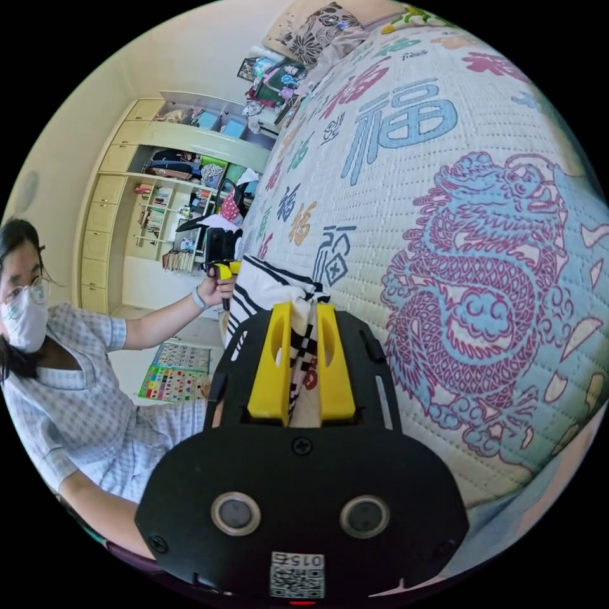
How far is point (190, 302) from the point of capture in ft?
1.316

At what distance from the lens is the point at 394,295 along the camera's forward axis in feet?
0.324

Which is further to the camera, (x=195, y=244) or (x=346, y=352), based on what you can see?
(x=195, y=244)

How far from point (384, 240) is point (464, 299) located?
6.5cm

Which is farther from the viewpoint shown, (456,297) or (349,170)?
(349,170)

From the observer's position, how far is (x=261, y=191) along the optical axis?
0.561 metres

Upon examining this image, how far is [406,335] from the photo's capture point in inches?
3.47

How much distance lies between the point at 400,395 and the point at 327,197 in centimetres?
19.8

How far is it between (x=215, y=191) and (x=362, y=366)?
2.543 meters

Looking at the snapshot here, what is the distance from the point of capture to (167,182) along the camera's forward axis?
150.0 centimetres

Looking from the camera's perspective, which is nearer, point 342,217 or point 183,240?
point 342,217

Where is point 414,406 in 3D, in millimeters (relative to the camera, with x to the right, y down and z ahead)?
(57, 50, 76)

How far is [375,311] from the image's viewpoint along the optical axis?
10.9cm

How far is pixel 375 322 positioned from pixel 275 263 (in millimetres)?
210

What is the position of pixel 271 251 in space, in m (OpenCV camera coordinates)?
(-0.064, -0.108, 0.307)

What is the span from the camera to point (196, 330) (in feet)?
8.180

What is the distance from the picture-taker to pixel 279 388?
0.068 meters

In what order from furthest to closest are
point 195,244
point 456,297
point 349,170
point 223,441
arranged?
point 195,244, point 349,170, point 456,297, point 223,441

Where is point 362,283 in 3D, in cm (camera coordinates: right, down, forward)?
(3.9, -2.0, 12.1)

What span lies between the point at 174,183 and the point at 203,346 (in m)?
2.228

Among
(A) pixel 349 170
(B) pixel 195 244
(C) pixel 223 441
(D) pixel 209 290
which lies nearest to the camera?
(C) pixel 223 441

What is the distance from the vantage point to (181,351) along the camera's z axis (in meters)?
1.913

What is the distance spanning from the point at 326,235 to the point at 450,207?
117 mm
